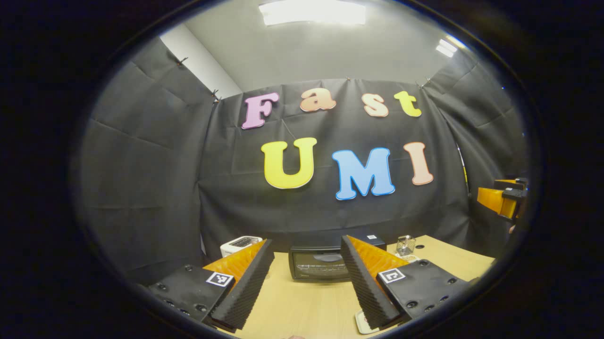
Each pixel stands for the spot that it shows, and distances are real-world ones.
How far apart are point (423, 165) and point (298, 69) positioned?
213.8 centimetres

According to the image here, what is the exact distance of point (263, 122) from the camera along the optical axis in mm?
1010

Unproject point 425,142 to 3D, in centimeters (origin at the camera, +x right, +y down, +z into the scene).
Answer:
(89.5, -24.8, 79.9)

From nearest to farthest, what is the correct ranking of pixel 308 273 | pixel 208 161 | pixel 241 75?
pixel 308 273 → pixel 208 161 → pixel 241 75

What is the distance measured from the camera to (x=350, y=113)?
937mm

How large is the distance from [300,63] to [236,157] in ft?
6.02

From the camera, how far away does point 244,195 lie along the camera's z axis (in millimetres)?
887

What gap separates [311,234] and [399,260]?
62.6 centimetres

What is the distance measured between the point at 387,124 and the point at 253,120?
3.185 ft

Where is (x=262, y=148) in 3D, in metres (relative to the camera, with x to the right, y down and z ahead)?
(-0.260, -0.181, 0.947)

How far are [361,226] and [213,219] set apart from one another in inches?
37.56

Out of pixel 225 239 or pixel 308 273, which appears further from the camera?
pixel 225 239

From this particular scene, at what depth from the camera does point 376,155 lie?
2.765 ft

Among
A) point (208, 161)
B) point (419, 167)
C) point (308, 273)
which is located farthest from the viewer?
point (208, 161)

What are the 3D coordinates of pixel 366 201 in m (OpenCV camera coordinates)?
(0.368, 0.186, 0.788)

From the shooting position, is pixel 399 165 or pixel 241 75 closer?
pixel 399 165

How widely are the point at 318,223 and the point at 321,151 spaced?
0.48m

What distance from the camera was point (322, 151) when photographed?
0.90 metres

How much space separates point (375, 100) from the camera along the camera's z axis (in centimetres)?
93.6

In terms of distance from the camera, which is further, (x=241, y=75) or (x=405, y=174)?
(x=241, y=75)

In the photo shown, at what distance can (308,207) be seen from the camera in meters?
0.83

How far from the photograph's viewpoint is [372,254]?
98 millimetres

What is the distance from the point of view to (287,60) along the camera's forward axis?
1.58 m
